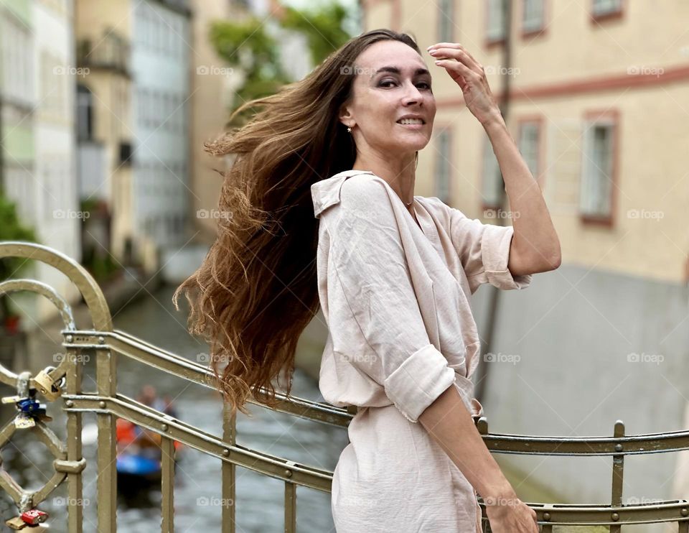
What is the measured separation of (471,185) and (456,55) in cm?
1206

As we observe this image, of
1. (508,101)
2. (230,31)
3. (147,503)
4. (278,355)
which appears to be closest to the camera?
(278,355)

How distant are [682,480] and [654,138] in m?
3.65

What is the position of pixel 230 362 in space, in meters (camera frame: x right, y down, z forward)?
(-0.20, 0.17, 1.79)

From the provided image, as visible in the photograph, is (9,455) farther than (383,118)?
Yes

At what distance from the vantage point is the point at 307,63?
33.9 m

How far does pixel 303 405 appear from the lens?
1.84m

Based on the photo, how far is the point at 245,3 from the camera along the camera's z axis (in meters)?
52.6

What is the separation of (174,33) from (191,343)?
18799 mm

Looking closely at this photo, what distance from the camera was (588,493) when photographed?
11078mm

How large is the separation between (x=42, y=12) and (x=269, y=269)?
1992 cm

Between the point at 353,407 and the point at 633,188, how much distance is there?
903 centimetres

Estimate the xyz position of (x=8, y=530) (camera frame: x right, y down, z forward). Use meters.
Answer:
(-0.68, 0.53, 2.03)

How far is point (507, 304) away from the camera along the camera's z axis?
44.0 ft

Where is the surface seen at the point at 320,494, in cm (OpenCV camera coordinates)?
(-38, 364, 1609)

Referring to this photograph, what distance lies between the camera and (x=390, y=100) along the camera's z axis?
154 cm

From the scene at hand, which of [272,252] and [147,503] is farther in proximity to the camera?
[147,503]

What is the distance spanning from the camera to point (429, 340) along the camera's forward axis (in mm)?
1472

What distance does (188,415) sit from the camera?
20828 mm

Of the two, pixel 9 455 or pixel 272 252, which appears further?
pixel 9 455

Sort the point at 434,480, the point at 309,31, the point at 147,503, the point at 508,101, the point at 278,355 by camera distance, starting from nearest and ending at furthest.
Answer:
the point at 434,480
the point at 278,355
the point at 508,101
the point at 147,503
the point at 309,31

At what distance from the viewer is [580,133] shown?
444 inches

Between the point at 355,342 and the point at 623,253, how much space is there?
9.47 m
